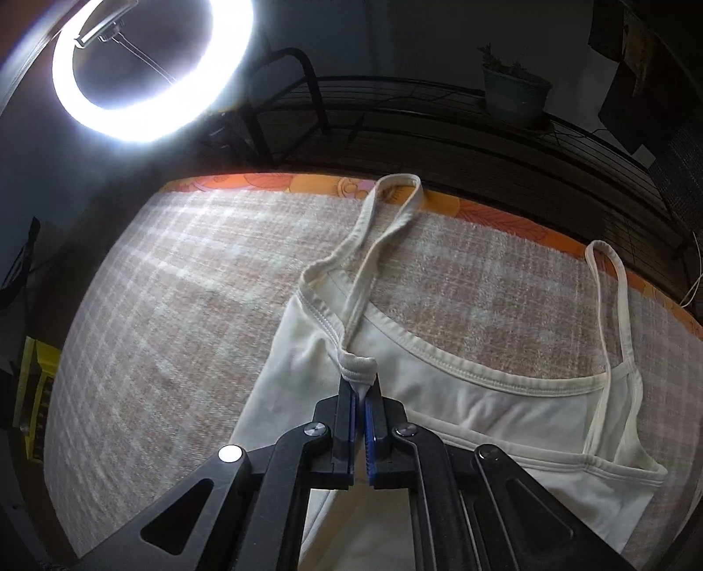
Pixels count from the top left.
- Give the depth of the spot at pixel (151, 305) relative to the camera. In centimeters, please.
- 19.1cm
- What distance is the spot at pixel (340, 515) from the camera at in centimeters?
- 10.5cm
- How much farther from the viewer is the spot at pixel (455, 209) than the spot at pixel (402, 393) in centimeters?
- 5.2cm
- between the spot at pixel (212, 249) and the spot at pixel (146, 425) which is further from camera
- The spot at pixel (212, 249)
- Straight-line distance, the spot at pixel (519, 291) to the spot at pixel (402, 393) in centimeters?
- 9.8cm
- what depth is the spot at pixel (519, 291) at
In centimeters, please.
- 14.9cm
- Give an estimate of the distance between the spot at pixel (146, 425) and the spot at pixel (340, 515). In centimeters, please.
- 15.1cm
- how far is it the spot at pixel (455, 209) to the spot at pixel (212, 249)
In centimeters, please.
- 19.8cm
